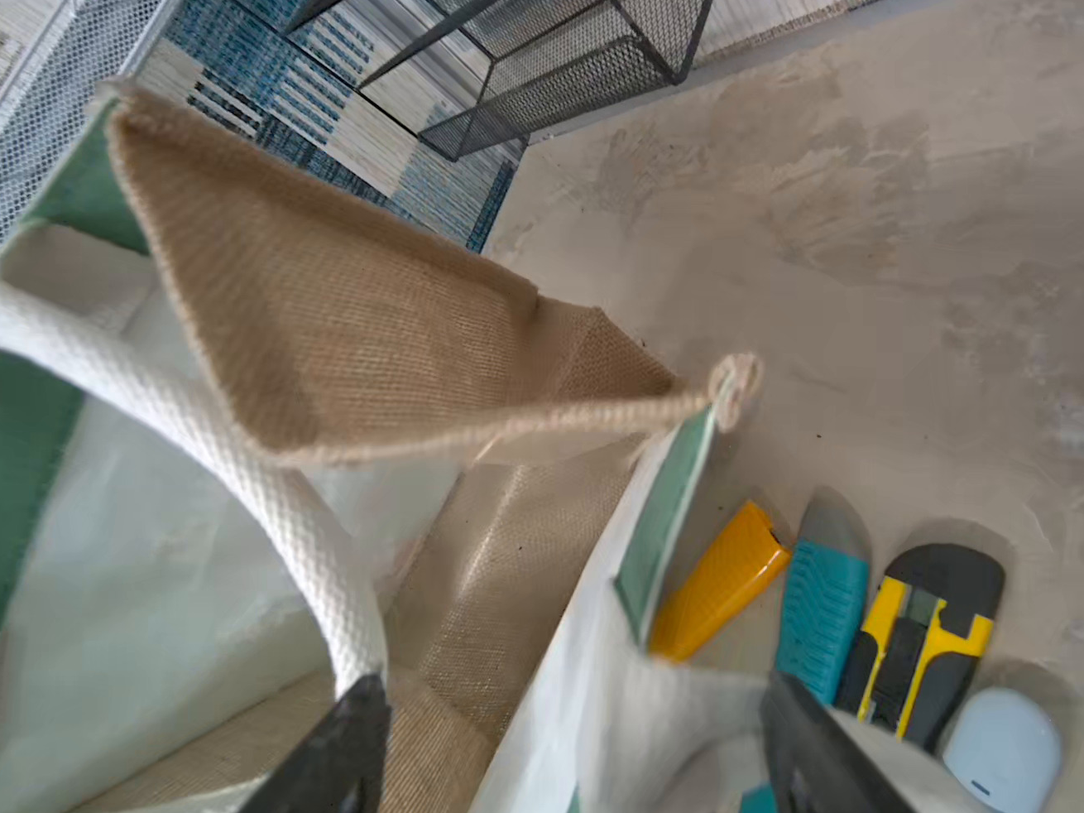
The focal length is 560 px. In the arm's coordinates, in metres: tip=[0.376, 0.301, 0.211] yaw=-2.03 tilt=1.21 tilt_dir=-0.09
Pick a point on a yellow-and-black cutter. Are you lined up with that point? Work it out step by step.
Yellow-and-black cutter: pixel (927, 632)
Spot straight below the gripper: (933, 768)
Error right in the image ≈ 0.016 m
Error up in the image ≈ 0.040 m
Image right, in the arm's axes = (cos(yaw), sin(yaw)) = (cos(-2.03), sin(-2.03)) = (-0.443, -0.896)
Image up, in the arm's axes = (-sin(yaw), cos(yaw)) = (0.896, -0.443)
Move = error right · image right + error up · image up = 0.016 · (-0.443, -0.896) + 0.040 · (0.896, -0.443) = (0.029, -0.032) m
Goal = tip + move = (0.376, 0.301) + (0.029, -0.032) = (0.405, 0.269) m
Length of the move = √(0.029² + (-0.032)²) = 0.043 m
Lined up (within 0.02 m)? 0.043 ≥ 0.02, so no
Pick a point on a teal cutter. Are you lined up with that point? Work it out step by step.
Teal cutter: pixel (822, 616)
Spot straight below the gripper: (933, 768)
Error right in the image ≈ -0.024 m
Error up in the image ≈ 0.053 m
Image right, in the arm's axes = (cos(yaw), sin(yaw)) = (cos(-2.03), sin(-2.03)) = (-0.443, -0.896)
Image up, in the arm's axes = (-sin(yaw), cos(yaw)) = (0.896, -0.443)
Move = error right · image right + error up · image up = -0.024 · (-0.443, -0.896) + 0.053 · (0.896, -0.443) = (0.058, -0.002) m
Goal = tip + move = (0.376, 0.301) + (0.058, -0.002) = (0.434, 0.299) m
Length of the move = √(0.058² + (-0.002)²) = 0.058 m
Lined up (within 0.02 m)? 0.058 ≥ 0.02, so no
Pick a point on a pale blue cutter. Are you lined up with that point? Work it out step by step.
Pale blue cutter: pixel (1003, 752)
Spot straight below the gripper: (933, 768)
Error right in the image ≈ 0.028 m
Error up in the image ≈ 0.003 m
Image right, in the arm's axes = (cos(yaw), sin(yaw)) = (cos(-2.03), sin(-2.03)) = (-0.443, -0.896)
Image up, in the arm's axes = (-sin(yaw), cos(yaw)) = (0.896, -0.443)
Move = error right · image right + error up · image up = 0.028 · (-0.443, -0.896) + 0.003 · (0.896, -0.443) = (-0.010, -0.026) m
Goal = tip + move = (0.376, 0.301) + (-0.010, -0.026) = (0.366, 0.275) m
Length of the move = √((-0.010)² + (-0.026)²) = 0.028 m
Lined up (within 0.02 m)? 0.028 ≥ 0.02, so no
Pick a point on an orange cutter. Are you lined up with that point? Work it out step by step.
Orange cutter: pixel (717, 584)
Spot straight below the gripper: (933, 768)
Error right in the image ≈ -0.075 m
Error up in the image ≈ 0.077 m
Image right, in the arm's axes = (cos(yaw), sin(yaw)) = (cos(-2.03), sin(-2.03)) = (-0.443, -0.896)
Image up, in the arm's axes = (-sin(yaw), cos(yaw)) = (0.896, -0.443)
Move = error right · image right + error up · image up = -0.075 · (-0.443, -0.896) + 0.077 · (0.896, -0.443) = (0.102, 0.033) m
Goal = tip + move = (0.376, 0.301) + (0.102, 0.033) = (0.478, 0.334) m
Length of the move = √(0.102² + 0.033²) = 0.107 m
Lined up (within 0.02 m)? 0.107 ≥ 0.02, so no
